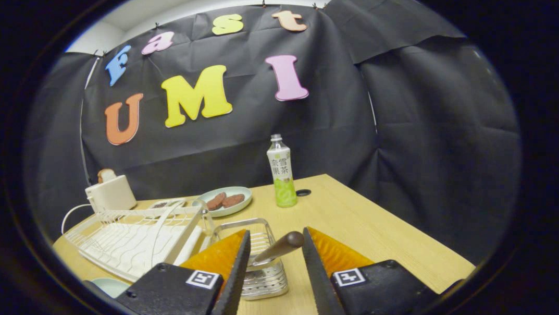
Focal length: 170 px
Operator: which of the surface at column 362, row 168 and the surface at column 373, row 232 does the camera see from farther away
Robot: the surface at column 362, row 168
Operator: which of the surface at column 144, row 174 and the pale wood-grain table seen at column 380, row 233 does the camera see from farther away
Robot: the surface at column 144, row 174
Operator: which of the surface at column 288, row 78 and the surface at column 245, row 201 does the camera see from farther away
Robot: the surface at column 288, row 78
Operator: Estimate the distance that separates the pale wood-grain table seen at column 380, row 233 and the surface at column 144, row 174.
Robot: 100.5 cm
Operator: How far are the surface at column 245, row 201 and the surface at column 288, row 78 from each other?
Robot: 65.6 cm
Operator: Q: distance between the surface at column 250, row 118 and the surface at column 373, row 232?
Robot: 67.7 cm
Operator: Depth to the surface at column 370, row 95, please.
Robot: 72.9 cm
